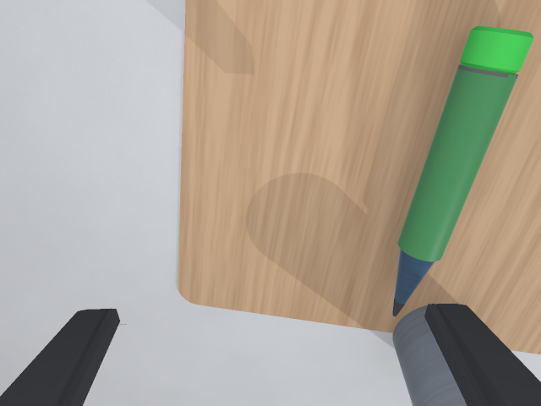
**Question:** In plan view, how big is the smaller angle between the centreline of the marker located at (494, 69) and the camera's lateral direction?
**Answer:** 82 degrees

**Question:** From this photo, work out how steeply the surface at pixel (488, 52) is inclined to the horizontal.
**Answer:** 38 degrees

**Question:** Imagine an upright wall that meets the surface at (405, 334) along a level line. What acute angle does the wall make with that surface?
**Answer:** 0 degrees

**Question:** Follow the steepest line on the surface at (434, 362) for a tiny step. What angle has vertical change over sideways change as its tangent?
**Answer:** 90 degrees

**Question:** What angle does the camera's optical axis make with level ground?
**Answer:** 63 degrees

